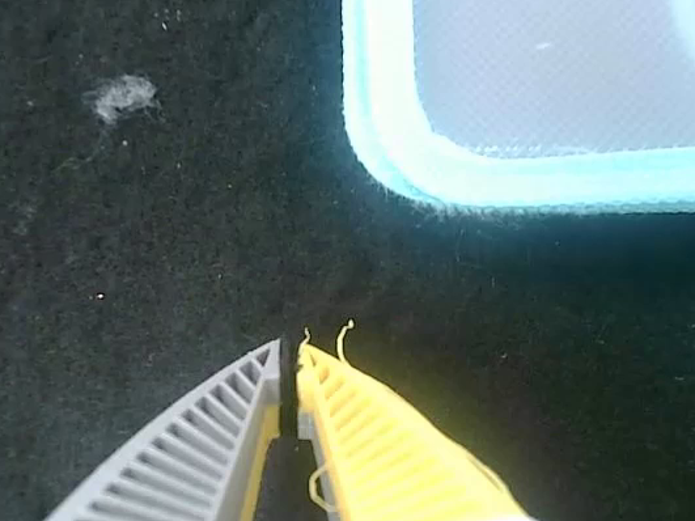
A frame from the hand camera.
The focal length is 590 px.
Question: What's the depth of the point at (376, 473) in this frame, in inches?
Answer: 3.7 inches

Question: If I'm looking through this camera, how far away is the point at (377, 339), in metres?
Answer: 0.148 metres

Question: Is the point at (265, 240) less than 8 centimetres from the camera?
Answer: Nope

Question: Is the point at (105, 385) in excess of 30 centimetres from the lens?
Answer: Nope

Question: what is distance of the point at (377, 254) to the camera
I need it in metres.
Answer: 0.150 metres

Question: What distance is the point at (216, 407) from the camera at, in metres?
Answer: 0.109 metres

